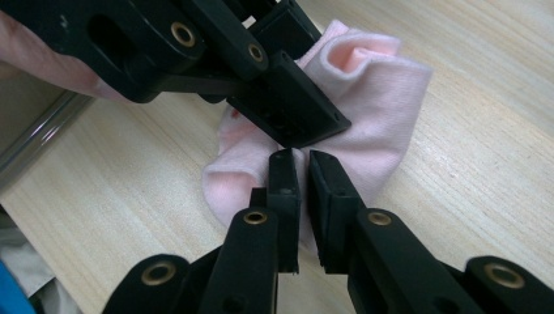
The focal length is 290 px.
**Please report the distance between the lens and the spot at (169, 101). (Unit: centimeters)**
Close to 13.9 centimeters.

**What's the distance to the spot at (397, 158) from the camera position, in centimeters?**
It's 9.7 centimeters away.

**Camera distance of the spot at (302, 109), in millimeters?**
Roughly 85 millimeters from the viewpoint.

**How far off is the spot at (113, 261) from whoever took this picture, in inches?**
Roughly 4.8 inches.

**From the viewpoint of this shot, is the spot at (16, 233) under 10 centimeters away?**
nope

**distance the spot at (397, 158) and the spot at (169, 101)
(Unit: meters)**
About 0.106 meters, straight-line.

